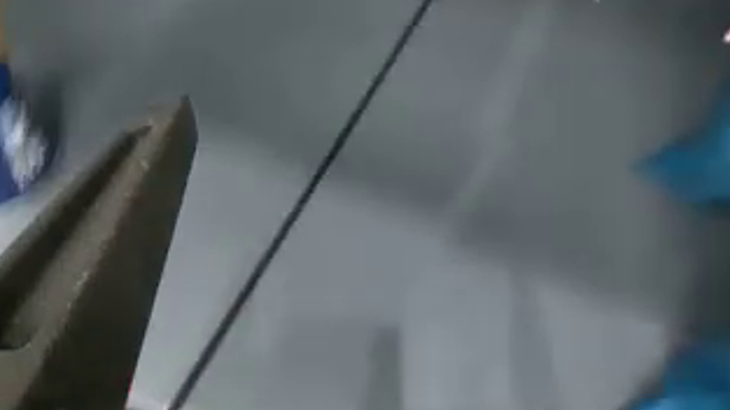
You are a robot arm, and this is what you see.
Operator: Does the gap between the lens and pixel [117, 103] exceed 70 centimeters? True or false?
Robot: False
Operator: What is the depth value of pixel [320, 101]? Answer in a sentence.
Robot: It's about 38 centimeters away.
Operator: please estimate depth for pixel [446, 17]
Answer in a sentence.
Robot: The camera is 42 centimeters from pixel [446, 17].
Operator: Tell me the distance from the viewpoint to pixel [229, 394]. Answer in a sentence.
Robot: I'd estimate 29 centimeters.
